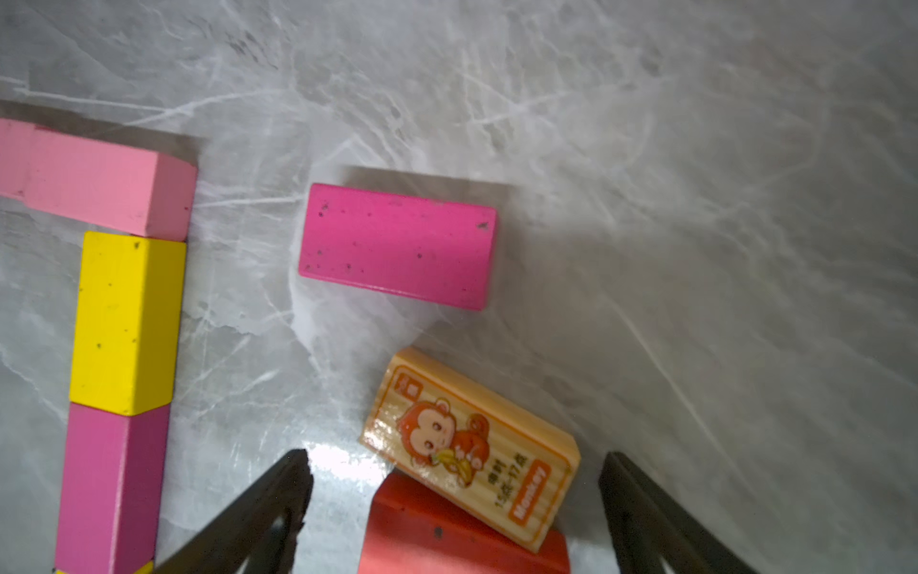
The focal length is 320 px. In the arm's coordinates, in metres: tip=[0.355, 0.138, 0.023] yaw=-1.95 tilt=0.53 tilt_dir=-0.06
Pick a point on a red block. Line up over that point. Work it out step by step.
Red block: at (422, 527)
Spot straight below the gripper: (458, 469)
Gap right in the picture: about -0.011 m
Gap up in the picture: about -0.017 m
Picture right, in the arm's axes = (cos(yaw), sin(yaw)) = (cos(-1.95), sin(-1.95)) = (-0.370, -0.929)
Picture up, in the arm's axes = (-sin(yaw), cos(yaw)) = (0.929, -0.370)
Move = gap right * picture right + gap up * picture up = -0.011 * (-0.370, -0.929) + (-0.017) * (0.929, -0.370) = (-0.012, 0.017) m
Goal = tip + move = (0.355, 0.138) + (-0.012, 0.017) = (0.343, 0.155) m
Distance to move = sqrt((-0.012)^2 + 0.017^2) = 0.021 m
Lined up before the move (within 0.02 m)? 0.021 >= 0.02, so no
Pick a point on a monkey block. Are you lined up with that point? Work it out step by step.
Monkey block: at (472, 447)
Spot straight below the gripper: (458, 469)
Gap right in the picture: about 0.004 m
Gap up in the picture: about 0.007 m
Picture right, in the arm's axes = (cos(yaw), sin(yaw)) = (cos(-1.95), sin(-1.95)) = (-0.370, -0.929)
Picture up, in the arm's axes = (-sin(yaw), cos(yaw)) = (0.929, -0.370)
Move = gap right * picture right + gap up * picture up = 0.004 * (-0.370, -0.929) + 0.007 * (0.929, -0.370) = (0.005, -0.006) m
Goal = tip + move = (0.355, 0.138) + (0.005, -0.006) = (0.360, 0.132) m
Distance to move = sqrt(0.005^2 + (-0.006)^2) = 0.008 m
Lined up (within 0.02 m)? 0.008 < 0.02, so yes
